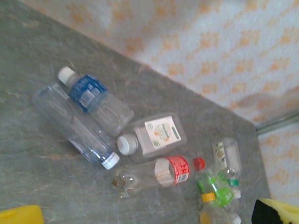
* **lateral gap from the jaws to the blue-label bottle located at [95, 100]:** Left: 9cm
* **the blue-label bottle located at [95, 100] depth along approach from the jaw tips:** 30cm
